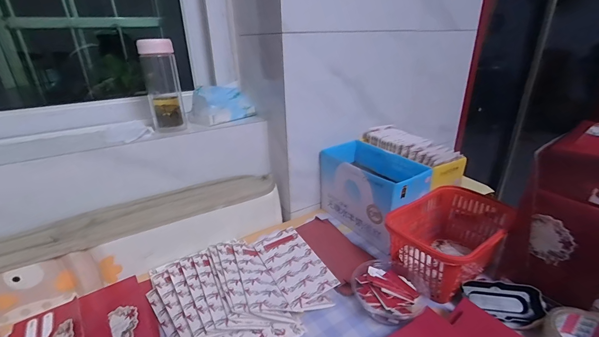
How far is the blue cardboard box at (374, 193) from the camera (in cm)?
66.7
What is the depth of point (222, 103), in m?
0.66
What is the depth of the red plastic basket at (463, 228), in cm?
54.2
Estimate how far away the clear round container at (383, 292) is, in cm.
47.6
